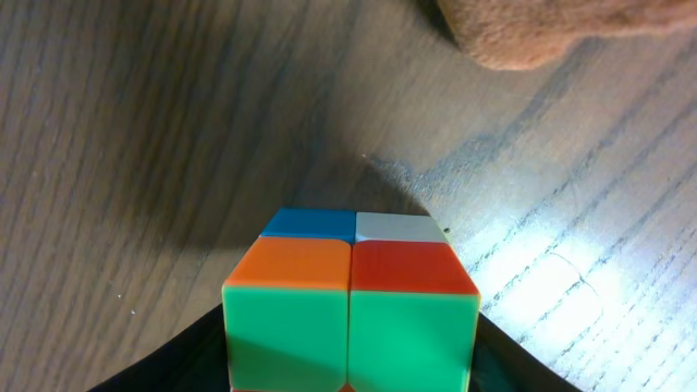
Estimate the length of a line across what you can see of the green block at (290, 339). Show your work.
True size: about 2.4 cm
Endpoints: (226, 338), (345, 341)
Size in pixels = sqrt((345 - 226)^2 + (341 - 338)^2) = 119 px
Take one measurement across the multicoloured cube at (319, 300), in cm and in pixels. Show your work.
True size: about 5.0 cm
Endpoints: (223, 300), (479, 300)
Size in pixels = 479 - 223 = 256 px
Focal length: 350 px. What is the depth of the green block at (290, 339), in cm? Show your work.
Distance from the camera = focal length * true size / size in pixels = 350 * 2.4 / 119 = 7.1 cm
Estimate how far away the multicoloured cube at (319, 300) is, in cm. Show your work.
Distance from the camera = focal length * true size / size in pixels = 350 * 5.0 / 256 = 6.8 cm
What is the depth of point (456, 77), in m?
0.103
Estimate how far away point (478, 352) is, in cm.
6.8
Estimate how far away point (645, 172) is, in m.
0.107
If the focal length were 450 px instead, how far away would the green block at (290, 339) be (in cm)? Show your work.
Distance from the camera = focal length * true size / size in pixels = 450 * 2.4 / 119 = 9.1 cm
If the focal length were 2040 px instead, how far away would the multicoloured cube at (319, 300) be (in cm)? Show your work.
Distance from the camera = focal length * true size / size in pixels = 2040 * 5.0 / 256 = 39.8 cm
